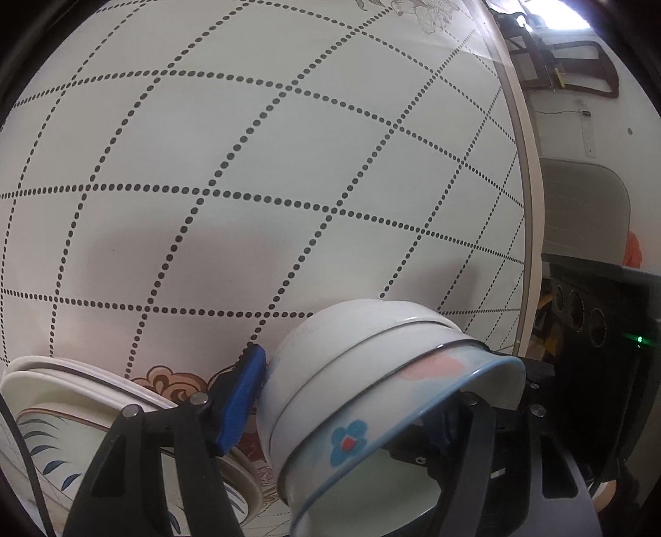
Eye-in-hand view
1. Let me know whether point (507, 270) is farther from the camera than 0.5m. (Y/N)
N.
